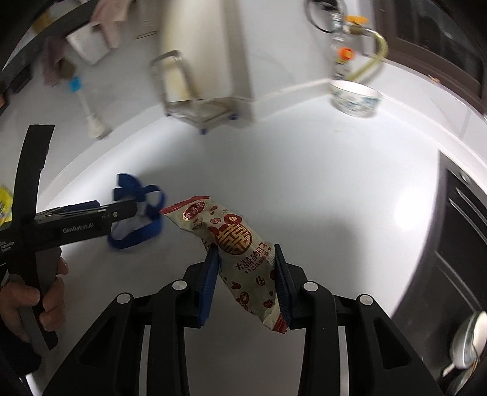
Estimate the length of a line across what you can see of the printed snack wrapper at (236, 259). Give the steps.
True span ≈ 3.5 cm
Endpoints: (220, 274), (261, 239)
Span in pixels = √((261 - 220)² + (274 - 239)²) = 54 px
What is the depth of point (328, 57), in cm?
33.6
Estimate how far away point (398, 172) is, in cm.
20.2
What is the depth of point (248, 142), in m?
0.281
